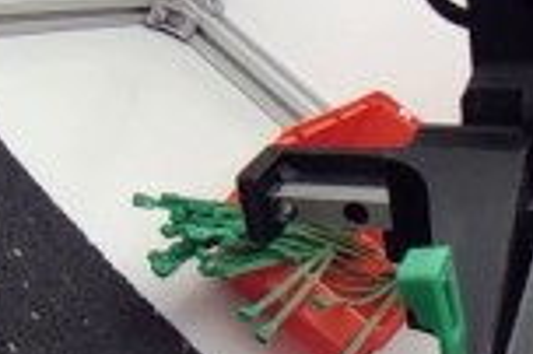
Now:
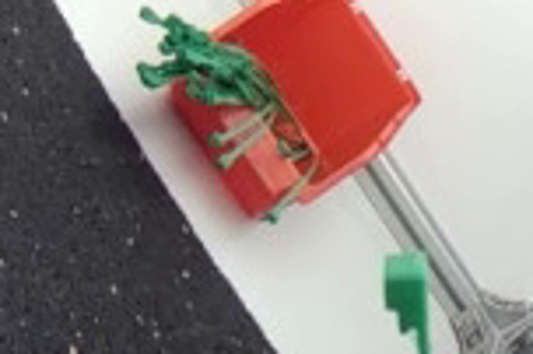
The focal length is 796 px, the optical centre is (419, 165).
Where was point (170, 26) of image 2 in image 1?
[169, 205]
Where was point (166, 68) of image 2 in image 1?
[175, 251]
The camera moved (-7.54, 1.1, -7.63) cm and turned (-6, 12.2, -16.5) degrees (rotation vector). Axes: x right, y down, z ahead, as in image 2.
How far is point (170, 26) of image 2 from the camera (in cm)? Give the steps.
Match in image 1: (169, 205)
Lens distortion: too large to triangulate
Depth ≈ 48.3 cm
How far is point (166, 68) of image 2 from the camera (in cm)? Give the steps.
Match in image 1: (175, 251)
Lens distortion: too large to triangulate
Depth ≈ 48.5 cm
